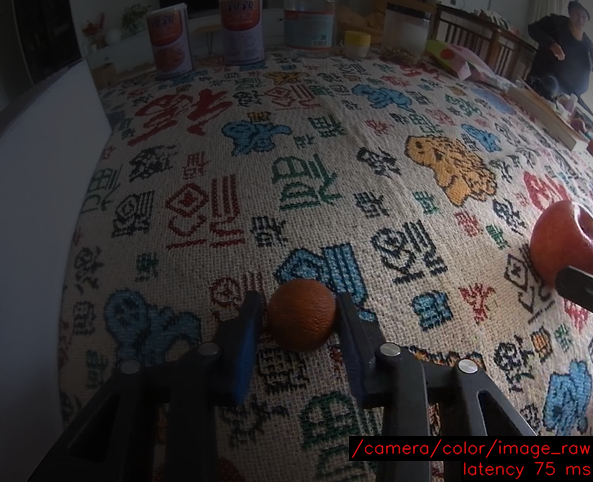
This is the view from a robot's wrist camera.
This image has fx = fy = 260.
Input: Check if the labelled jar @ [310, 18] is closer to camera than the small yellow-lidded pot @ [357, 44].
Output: yes
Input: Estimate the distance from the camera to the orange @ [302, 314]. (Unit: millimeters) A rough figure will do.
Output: 102 mm
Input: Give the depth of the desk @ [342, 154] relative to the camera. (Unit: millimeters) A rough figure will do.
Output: 197 mm
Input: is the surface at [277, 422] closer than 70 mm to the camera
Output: no
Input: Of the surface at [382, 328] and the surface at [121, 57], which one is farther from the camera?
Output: the surface at [121, 57]
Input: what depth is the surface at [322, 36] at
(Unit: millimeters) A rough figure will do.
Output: 322 mm
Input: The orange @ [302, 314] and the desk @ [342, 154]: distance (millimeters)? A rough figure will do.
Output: 140 mm
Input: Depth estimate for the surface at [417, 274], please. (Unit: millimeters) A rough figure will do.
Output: 138 mm
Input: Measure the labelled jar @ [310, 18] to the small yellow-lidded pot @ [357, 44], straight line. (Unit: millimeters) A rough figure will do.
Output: 97 mm
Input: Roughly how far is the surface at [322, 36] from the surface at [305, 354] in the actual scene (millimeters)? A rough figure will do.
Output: 426 mm
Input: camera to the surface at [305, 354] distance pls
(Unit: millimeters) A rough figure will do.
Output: 114 mm
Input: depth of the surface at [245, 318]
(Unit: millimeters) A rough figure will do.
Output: 96 mm
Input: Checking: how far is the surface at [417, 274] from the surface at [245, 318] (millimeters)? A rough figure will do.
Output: 98 mm
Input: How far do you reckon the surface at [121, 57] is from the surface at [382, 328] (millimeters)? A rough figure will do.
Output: 3000 mm
